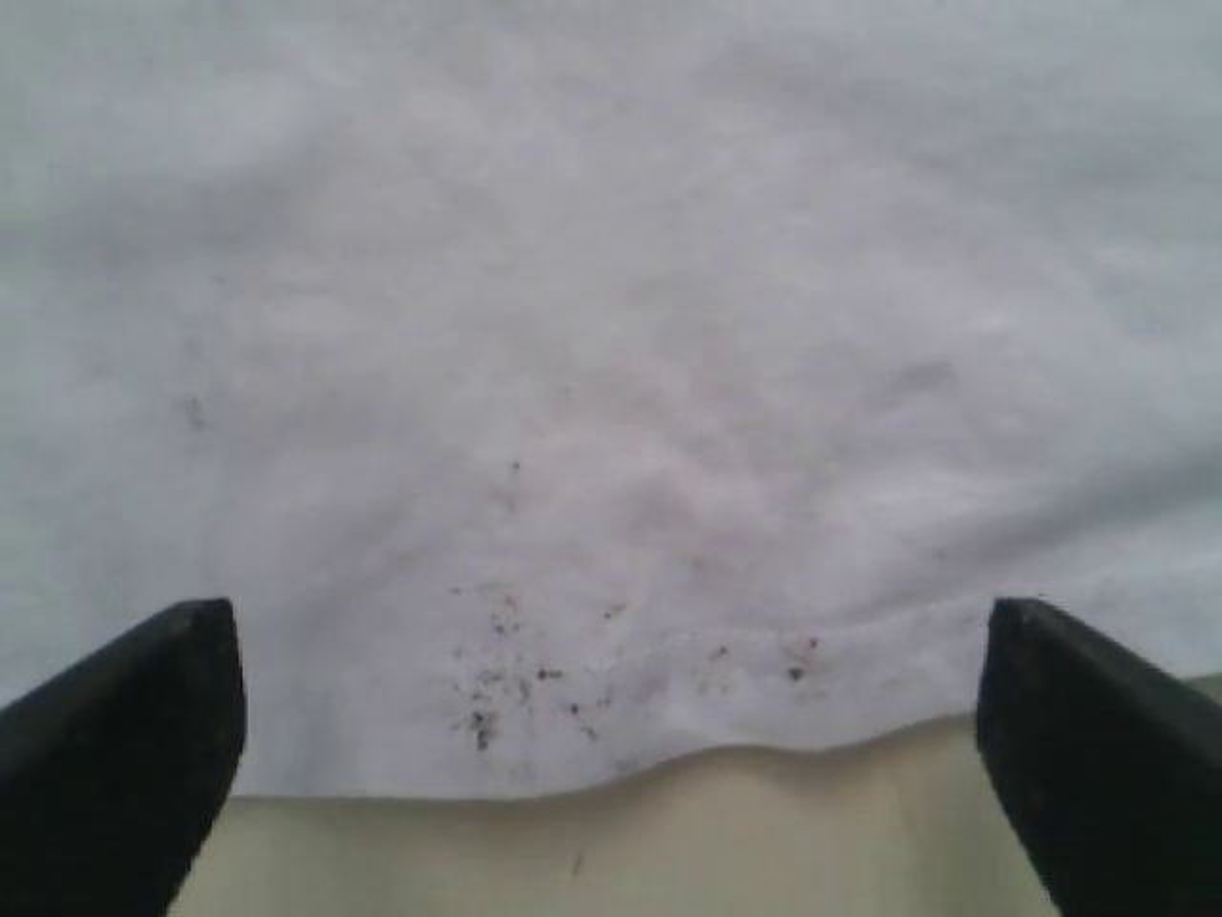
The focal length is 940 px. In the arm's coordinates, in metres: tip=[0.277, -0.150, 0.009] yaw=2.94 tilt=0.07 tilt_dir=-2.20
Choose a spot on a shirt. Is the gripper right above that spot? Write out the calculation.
Shirt: at (611, 478)
Going straight down, the gripper lands at: (614, 583)
Offset right in the picture ~ 0.000 m
Offset up in the picture ~ 0.016 m
Picture right, in the arm's axes = (cos(yaw), sin(yaw)) = (cos(2.94), sin(2.94)) = (-0.980, 0.200)
Picture up, in the arm's axes = (-sin(yaw), cos(yaw)) = (-0.200, -0.980)
Move = offset right * picture right + offset up * picture up = 0.000 * (-0.980, 0.200) + 0.016 * (-0.200, -0.980) = (-0.003, -0.016) m
New position = tip + move = (0.277, -0.150) + (-0.003, -0.016) = (0.274, -0.166) m
Distance to move = sqrt((-0.003)**2 + (-0.016)**2) = 0.016 m
Lined up (within 0.02 m)? 0.016 < 0.02, so yes
